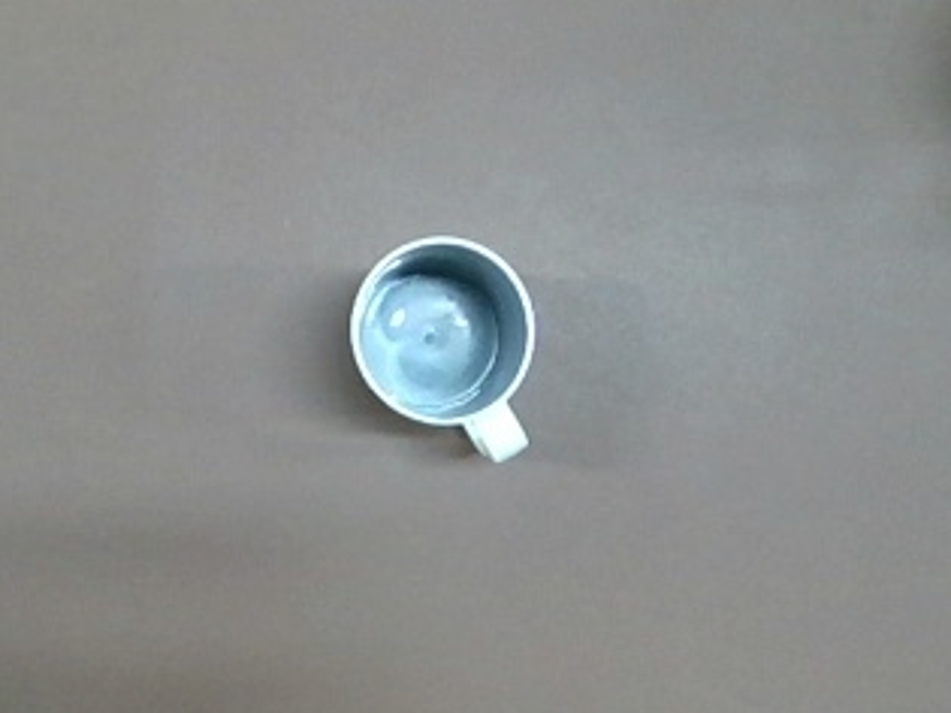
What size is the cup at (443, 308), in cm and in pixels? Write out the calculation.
True span ~ 9.1 cm
Edge pixels: (436, 424), (448, 237)
Span in the image = sqrt((448 - 436)**2 + (424 - 237)**2) = 187 px
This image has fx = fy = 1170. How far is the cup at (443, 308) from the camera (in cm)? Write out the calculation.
Depth = focal length * true span / span in the image = 1170 * 9.1 / 187 = 56.9 cm
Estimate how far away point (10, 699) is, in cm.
63.2
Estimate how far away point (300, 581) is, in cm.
62.6
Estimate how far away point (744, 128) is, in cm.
59.9
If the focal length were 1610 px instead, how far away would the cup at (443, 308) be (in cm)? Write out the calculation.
Depth = focal length * true span / span in the image = 1610 * 9.1 / 187 = 78.3 cm
